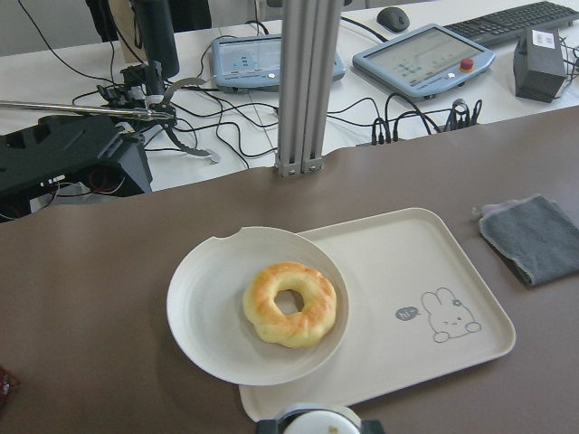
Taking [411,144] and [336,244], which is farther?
[411,144]

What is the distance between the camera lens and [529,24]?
1.143m

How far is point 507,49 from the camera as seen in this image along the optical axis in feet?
3.655

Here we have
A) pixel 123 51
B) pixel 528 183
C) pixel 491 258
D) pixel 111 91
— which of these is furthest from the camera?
pixel 123 51

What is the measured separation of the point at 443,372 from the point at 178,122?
701mm

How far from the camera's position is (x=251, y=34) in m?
1.139

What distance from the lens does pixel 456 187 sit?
0.626m

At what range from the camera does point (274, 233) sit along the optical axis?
52.7cm

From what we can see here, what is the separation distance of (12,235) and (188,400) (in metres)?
0.330

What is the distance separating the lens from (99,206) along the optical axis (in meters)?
0.583

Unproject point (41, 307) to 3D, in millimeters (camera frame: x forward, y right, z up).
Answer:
(481, -285, -102)

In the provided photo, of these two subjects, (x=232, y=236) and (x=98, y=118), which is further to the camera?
(x=98, y=118)

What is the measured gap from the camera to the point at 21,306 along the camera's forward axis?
1.579 feet

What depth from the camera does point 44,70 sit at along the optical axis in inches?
39.50

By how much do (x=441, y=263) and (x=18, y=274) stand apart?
522mm

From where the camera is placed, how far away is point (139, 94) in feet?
2.718

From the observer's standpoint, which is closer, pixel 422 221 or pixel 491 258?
pixel 491 258

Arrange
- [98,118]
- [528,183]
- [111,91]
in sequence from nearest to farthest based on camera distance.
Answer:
[528,183], [98,118], [111,91]

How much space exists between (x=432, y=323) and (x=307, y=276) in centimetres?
15.3

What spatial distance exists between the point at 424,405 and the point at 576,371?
177 mm

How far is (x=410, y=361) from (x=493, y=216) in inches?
9.81

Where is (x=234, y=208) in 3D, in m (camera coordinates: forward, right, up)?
(0.588, -0.077, 0.015)

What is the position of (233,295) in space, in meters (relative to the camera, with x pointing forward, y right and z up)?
(0.484, -0.065, -0.087)
